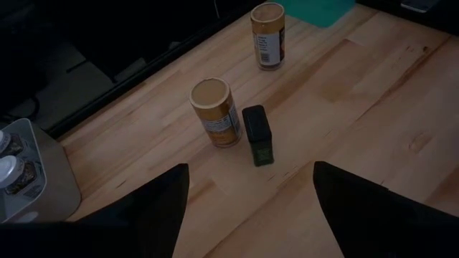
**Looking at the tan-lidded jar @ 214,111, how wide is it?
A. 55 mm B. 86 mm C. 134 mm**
A. 55 mm

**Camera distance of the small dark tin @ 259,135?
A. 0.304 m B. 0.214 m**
A. 0.304 m

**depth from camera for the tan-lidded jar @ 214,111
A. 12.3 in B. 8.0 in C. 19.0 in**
A. 12.3 in

